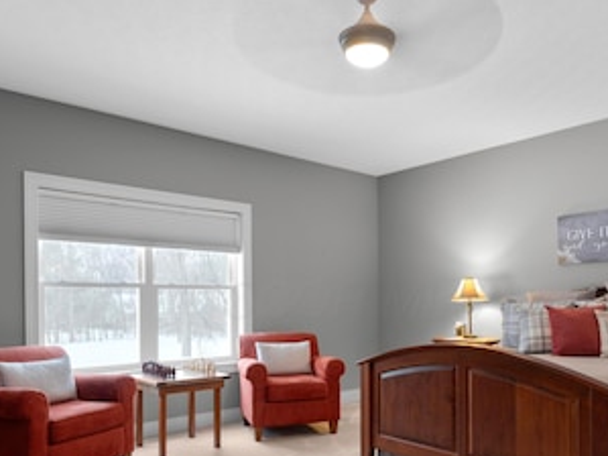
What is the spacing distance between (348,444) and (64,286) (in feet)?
8.15

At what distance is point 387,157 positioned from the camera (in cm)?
584

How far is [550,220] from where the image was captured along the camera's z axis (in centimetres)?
492

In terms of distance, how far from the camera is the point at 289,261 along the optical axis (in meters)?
5.73

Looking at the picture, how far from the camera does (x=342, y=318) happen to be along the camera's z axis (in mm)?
6076

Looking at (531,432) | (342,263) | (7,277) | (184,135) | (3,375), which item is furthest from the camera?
(342,263)

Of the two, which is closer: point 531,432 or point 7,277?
point 531,432

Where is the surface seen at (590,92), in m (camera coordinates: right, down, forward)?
(2.04, -0.94, 4.03)

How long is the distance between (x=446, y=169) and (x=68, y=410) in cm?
414

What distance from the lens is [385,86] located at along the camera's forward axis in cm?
401

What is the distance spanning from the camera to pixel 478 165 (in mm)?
5580

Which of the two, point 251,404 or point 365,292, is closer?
point 251,404

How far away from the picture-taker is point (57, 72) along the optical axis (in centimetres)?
398

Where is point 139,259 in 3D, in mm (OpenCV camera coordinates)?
(-1356, 291, 4927)

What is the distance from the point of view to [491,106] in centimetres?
435

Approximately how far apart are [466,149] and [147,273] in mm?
3163

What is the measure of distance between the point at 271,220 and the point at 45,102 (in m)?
2.10

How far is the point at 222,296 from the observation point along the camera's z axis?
5384mm

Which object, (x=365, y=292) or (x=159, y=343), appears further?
(x=365, y=292)

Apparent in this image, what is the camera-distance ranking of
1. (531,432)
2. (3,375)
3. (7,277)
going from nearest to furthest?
(531,432) → (3,375) → (7,277)

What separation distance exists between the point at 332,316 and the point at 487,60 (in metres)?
3.22

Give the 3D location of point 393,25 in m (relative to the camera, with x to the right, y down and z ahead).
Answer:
(0.49, -1.06, 3.17)

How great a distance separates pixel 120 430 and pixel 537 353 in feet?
9.43
